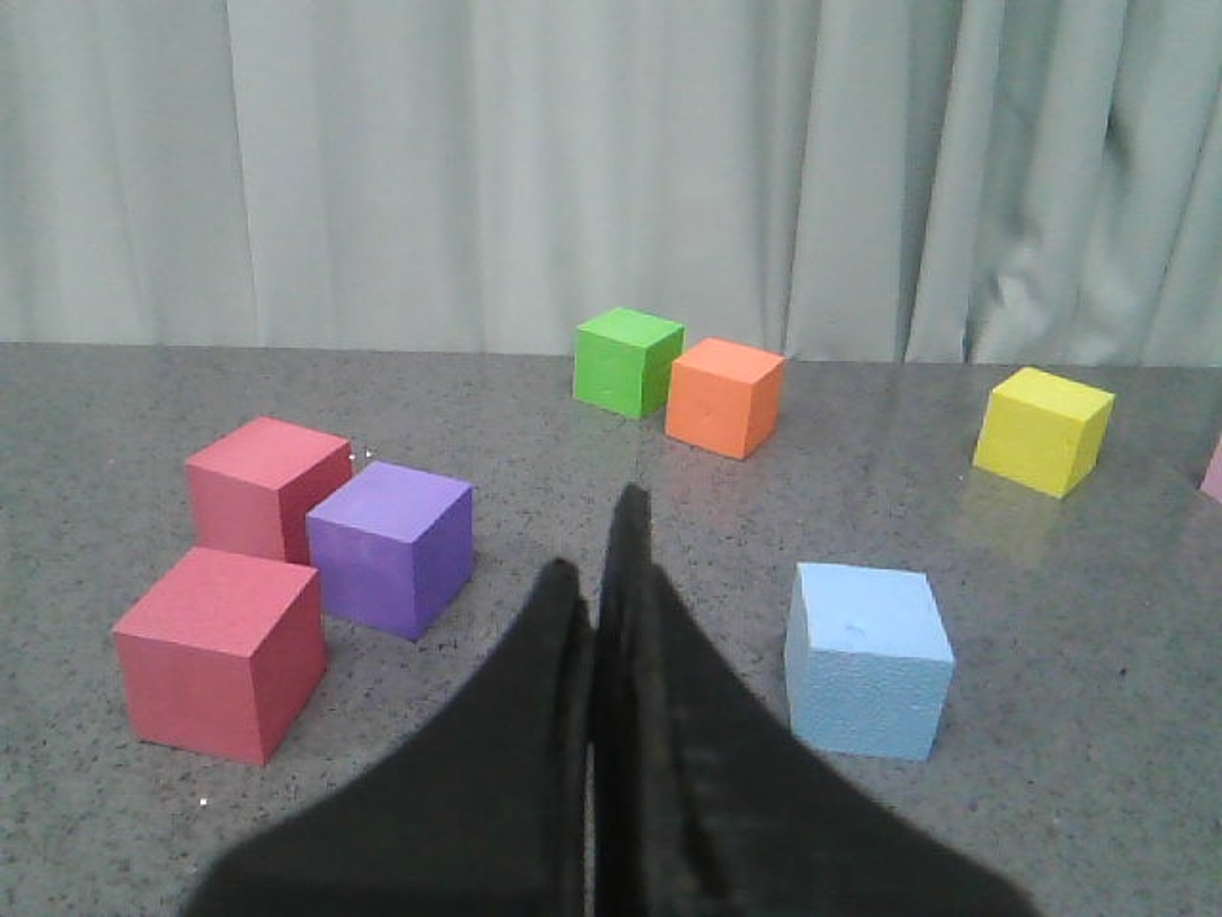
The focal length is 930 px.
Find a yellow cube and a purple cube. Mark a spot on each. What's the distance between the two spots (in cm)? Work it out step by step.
Yellow cube: at (1045, 421), depth ≈ 62.0 cm
Purple cube: at (392, 543), depth ≈ 44.7 cm
Difference in the image plane ≈ 39.4 cm
Depth difference = 62.0 - 44.7 = 17.3 cm
Distance = √(difference in the image plane² + depth difference²) = √(39.4² + 17.3²) = 43.0 cm
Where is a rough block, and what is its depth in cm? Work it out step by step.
Location: (222, 650)
Edges: (114, 633), (322, 673)
Span in the image = √((322 - 114)² + (673 - 633)²) = 212 px
Actual span ≈ 9.2 cm
Distance from the camera = focal length × actual span / span in the image = 930 × 9.2 / 212 = 40.4 cm
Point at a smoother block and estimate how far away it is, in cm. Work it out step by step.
Location: (728, 383)
Edges: (672, 384), (778, 411)
Span in the image = √((778 - 672)² + (411 - 384)²) = 109 px
Actual span ≈ 8.1 cm
Distance from the camera = focal length × actual span / span in the image = 930 × 8.1 / 109 = 69.1 cm
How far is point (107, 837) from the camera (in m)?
0.36
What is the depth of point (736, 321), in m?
0.80
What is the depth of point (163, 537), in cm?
53.9
